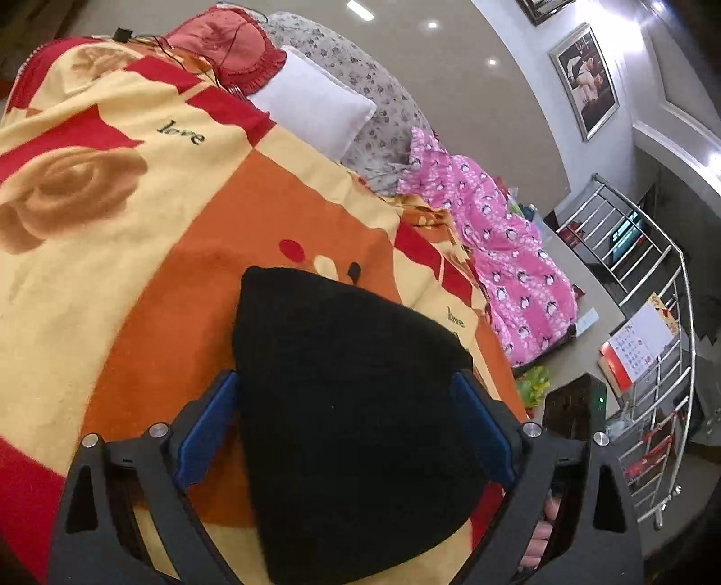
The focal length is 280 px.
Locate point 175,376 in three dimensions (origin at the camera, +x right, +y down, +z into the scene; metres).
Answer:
(-0.075, 0.036, 0.101)

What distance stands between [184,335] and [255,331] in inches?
1.46

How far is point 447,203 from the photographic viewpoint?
1154 millimetres

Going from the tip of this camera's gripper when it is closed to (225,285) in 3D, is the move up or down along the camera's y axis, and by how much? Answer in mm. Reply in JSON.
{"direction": "up", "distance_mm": 40}

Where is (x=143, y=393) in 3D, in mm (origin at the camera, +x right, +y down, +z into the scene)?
(-82, 40, 85)

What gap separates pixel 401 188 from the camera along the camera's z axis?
1014 millimetres

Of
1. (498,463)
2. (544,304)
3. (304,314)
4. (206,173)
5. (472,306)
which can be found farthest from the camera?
(544,304)

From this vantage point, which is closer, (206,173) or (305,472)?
(305,472)

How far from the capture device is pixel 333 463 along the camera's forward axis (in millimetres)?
106

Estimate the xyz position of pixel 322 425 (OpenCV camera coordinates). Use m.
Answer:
(-0.011, 0.059, 0.116)

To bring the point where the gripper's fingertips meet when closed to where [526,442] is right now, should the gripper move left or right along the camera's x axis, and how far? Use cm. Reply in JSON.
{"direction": "right", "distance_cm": 5.4}

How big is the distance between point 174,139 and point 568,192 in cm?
263.2

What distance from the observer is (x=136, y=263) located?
0.117 metres

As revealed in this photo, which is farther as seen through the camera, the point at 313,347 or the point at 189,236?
the point at 189,236

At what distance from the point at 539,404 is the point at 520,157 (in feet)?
5.237

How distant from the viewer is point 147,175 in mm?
156

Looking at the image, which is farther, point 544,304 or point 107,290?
point 544,304

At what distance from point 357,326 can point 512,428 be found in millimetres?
98

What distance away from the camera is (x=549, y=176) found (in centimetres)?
154.0

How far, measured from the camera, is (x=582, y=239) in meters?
1.729

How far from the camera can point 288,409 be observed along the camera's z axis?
117 millimetres

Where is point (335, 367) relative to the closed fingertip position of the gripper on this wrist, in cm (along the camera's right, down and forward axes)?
(-0.5, 0.2, 0.4)

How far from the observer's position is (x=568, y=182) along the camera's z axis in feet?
5.244

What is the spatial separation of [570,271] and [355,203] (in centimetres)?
204.9

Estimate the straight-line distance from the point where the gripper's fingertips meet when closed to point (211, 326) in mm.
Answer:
72

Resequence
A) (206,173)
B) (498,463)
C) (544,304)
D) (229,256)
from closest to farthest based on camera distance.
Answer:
1. (498,463)
2. (229,256)
3. (206,173)
4. (544,304)

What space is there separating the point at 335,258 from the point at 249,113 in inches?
8.30
